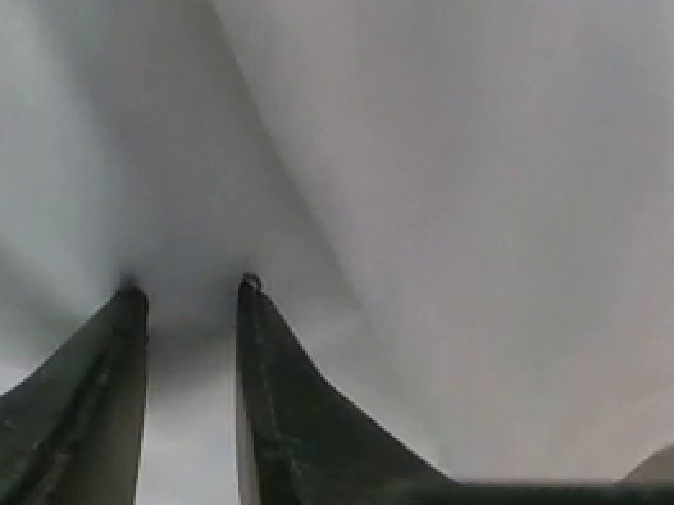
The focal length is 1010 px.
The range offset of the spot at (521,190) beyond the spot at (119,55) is 3.3 cm.
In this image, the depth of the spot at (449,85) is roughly 11.9 cm.
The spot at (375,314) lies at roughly 15.4 cm from the camera.
